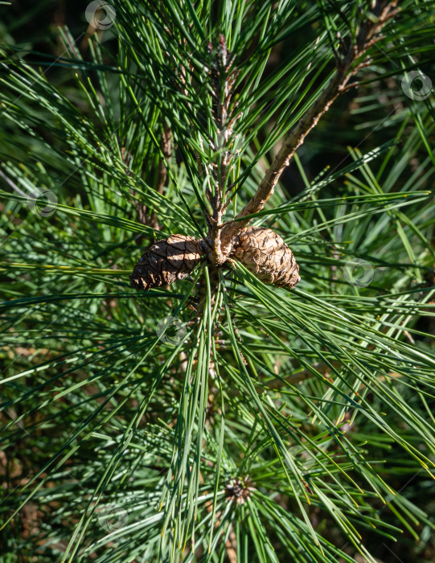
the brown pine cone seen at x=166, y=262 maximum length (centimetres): 5.2
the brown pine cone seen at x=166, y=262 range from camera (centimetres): 50.0
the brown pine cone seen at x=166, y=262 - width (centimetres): 2.7
